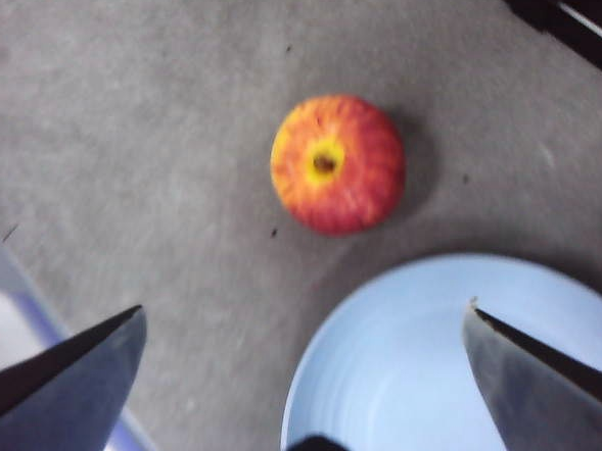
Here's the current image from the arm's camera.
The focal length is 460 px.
**Question:** How far is the apple seen at (335,164) from me, looking through this camera? Reply in plain English.
**Answer:** The apple seen at (335,164) sits about 218 mm away.

**Question:** Which is at a greater distance from the camera, the spot at (107,170) or the plate seen at (435,364)? Reply in plain English.
**Answer:** The spot at (107,170) sits farther back.

**Question:** Which one is less deep in the scene, the spot at (90,416) or the spot at (344,16)? Reply in plain English.
**Answer:** The closer one is the spot at (90,416).

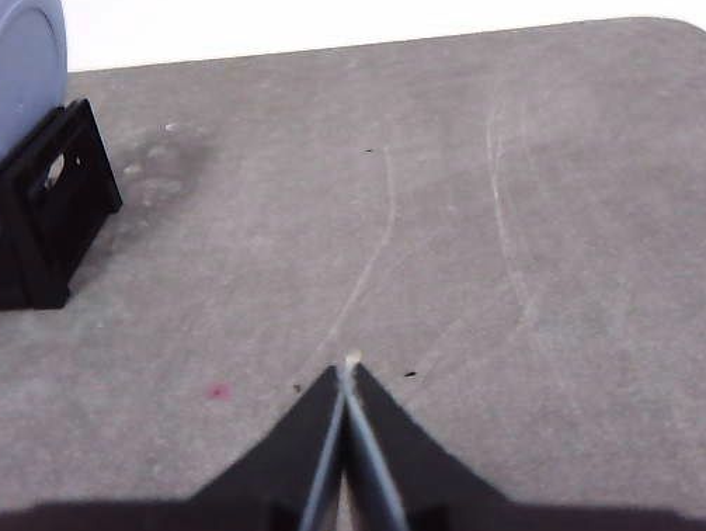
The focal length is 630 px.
**Question:** How far is the plate rack seen at (35,225) from me, looking through this camera? Reply in plain English.
**Answer:** The plate rack seen at (35,225) sits about 330 mm away.

**Question:** Which is at a greater distance from the camera, the spot at (4,25) or the spot at (674,107)? Reply in plain English.
**Answer:** The spot at (674,107) sits farther back.

**Question:** Which one is less deep in the scene, the spot at (329,210) or the spot at (104,339)? Reply in plain English.
**Answer:** The closer one is the spot at (104,339).

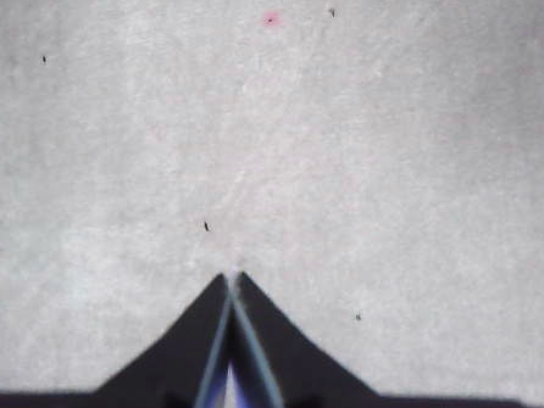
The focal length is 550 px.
**Question:** How far is the spot at (110,191) from me, looking through this camera? Reply in plain English.
**Answer:** The spot at (110,191) sits about 348 mm away.

**Question:** Which is at a greater distance from the camera, the spot at (200,356) or the spot at (66,147)? Reply in plain English.
**Answer:** The spot at (66,147) sits farther back.

